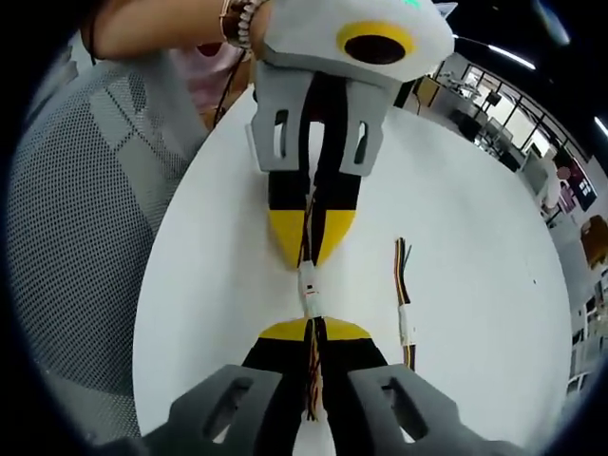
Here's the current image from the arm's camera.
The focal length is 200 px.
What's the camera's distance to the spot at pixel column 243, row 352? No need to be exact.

113mm

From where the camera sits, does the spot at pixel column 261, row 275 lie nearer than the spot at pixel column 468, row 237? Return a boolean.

True

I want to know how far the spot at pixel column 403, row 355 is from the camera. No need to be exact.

125mm

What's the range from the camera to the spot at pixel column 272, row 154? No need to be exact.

102mm

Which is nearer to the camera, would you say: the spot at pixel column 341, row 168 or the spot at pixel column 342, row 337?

The spot at pixel column 342, row 337

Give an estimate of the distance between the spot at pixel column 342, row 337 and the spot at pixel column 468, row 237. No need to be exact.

240mm

